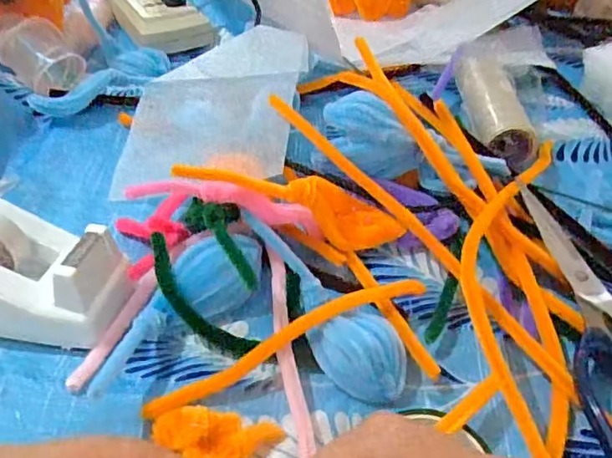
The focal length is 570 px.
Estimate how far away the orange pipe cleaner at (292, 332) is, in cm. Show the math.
Endpoints: (142, 409), (413, 279)
Real size: about 14.1 cm
Apparent size = sqrt((413 - 142)^2 + (409 - 279)^2) = 301 px
Distance from the camera = focal length * real size / apparent size = 570 * 14.1 / 301 = 26.7 cm
